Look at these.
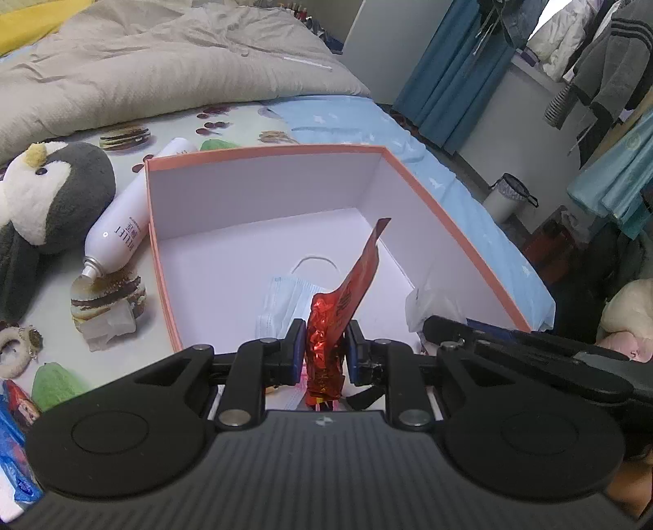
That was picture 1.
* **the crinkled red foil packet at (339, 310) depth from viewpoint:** 0.13 m.
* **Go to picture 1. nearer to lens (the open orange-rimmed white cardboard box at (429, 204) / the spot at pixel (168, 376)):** The spot at pixel (168, 376).
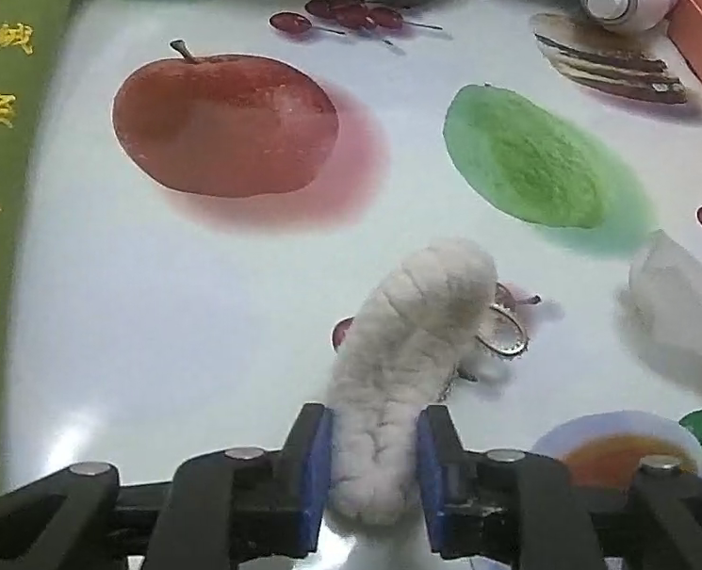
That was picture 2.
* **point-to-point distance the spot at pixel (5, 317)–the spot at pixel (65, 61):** 0.14 m.
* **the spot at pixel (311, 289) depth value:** 0.21 m.
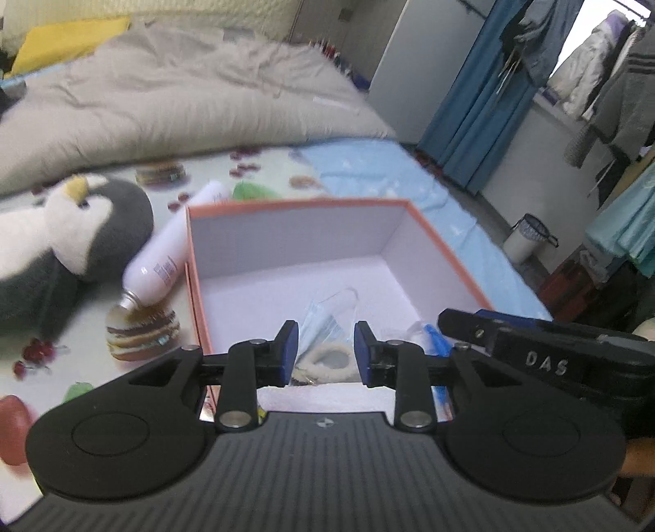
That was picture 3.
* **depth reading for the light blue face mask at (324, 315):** 0.34 m.
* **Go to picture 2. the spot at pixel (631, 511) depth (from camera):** 0.09 m.
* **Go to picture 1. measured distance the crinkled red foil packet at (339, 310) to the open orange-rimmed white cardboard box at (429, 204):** 0.27 m.
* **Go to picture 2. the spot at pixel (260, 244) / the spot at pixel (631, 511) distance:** 0.15 m.
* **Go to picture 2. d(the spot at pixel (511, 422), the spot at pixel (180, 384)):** 0.09 m.
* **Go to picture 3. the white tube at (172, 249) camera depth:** 0.33 m.
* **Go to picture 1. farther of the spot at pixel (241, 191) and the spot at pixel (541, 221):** The spot at pixel (541, 221).
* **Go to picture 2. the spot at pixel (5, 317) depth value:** 0.17 m.
